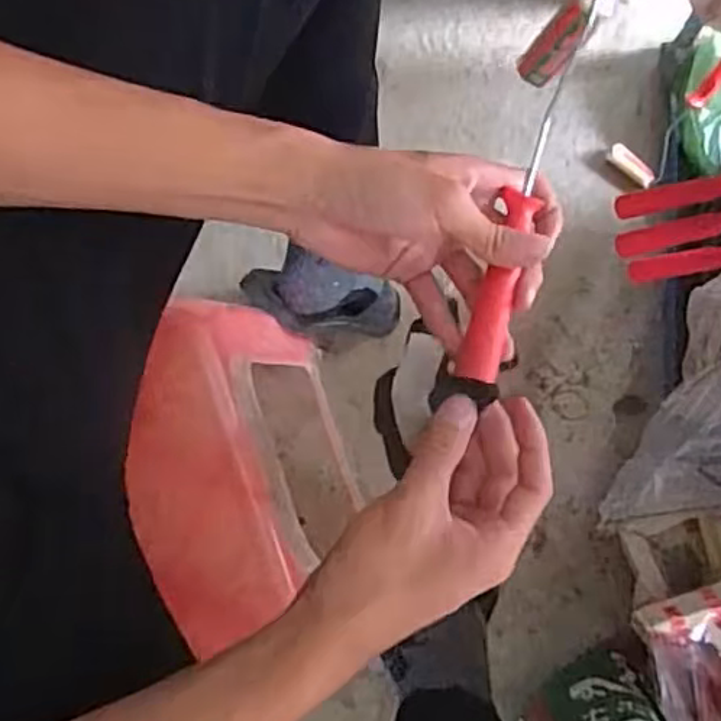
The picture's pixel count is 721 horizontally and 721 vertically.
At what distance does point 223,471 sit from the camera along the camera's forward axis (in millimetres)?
558

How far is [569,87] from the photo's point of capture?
102.4cm

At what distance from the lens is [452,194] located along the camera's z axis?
41.3 cm

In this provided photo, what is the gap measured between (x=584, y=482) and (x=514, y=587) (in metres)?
0.14

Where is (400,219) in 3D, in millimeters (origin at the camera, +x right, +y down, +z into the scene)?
(21, -72, 414)

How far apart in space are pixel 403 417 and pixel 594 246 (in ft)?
2.06

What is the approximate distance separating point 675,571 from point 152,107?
0.75 m

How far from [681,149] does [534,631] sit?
586 millimetres

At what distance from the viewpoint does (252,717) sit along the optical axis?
375 millimetres

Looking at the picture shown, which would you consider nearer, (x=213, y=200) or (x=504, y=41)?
(x=213, y=200)

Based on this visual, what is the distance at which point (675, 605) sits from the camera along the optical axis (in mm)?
781

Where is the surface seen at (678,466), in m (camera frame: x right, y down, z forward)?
(0.310, 0.101, 0.792)

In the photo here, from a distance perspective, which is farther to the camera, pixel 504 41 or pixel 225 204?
pixel 504 41

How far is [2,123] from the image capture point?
365mm

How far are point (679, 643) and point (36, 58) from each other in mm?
710

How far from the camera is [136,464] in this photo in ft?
1.82

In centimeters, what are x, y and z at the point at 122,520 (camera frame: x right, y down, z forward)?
(-13.0, 8.7, 48.2)

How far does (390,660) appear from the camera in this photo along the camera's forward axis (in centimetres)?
73.6

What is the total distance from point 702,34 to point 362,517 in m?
0.83

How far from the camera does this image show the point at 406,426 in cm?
43.2
